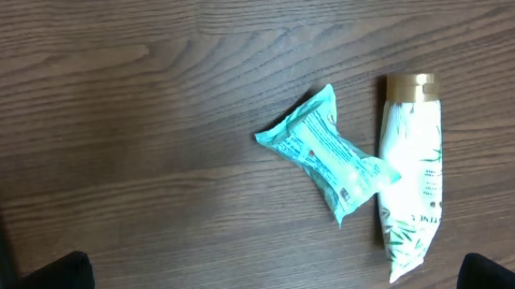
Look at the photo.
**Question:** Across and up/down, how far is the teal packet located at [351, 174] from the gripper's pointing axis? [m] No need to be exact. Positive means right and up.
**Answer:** [0.08, -0.10]

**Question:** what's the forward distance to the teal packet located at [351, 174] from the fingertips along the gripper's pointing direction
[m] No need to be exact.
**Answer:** 0.22

